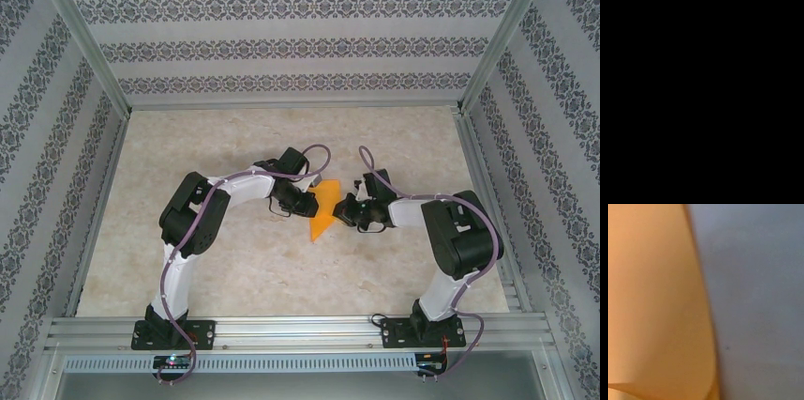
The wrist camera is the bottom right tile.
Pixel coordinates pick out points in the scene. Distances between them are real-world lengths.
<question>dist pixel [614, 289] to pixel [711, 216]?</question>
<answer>29 mm.</answer>
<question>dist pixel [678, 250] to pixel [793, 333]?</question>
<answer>24 mm.</answer>
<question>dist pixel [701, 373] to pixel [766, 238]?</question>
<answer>29 mm.</answer>
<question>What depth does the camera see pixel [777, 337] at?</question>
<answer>67 mm.</answer>
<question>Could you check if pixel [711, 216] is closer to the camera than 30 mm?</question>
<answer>No.</answer>
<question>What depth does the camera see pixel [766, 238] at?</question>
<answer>63 mm.</answer>
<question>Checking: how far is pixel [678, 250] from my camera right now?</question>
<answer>73 mm.</answer>
